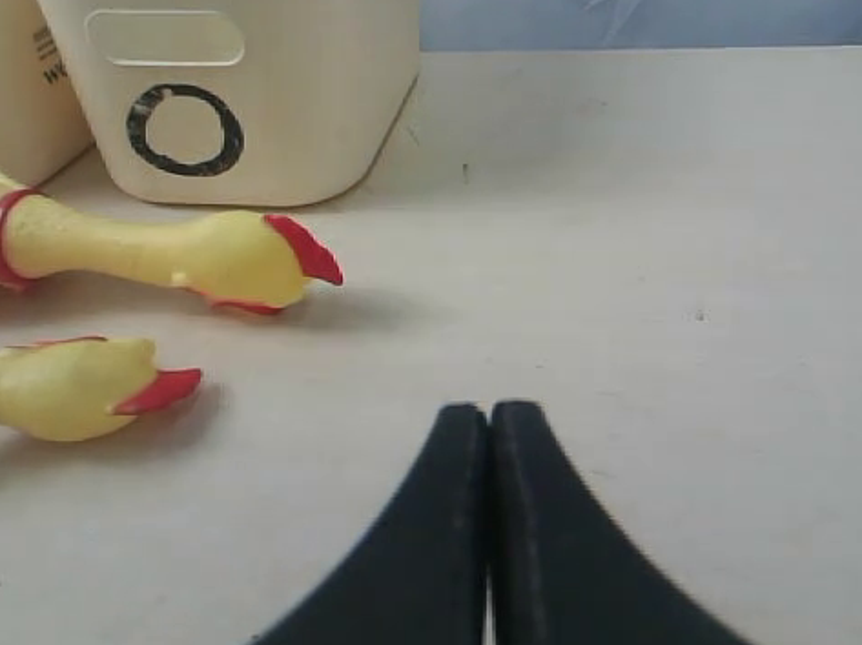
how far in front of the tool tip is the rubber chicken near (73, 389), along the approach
Around 20.1 cm.
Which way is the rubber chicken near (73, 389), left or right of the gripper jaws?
Left.
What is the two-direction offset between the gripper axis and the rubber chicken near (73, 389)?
Left 15.5 cm; down 10.5 cm.
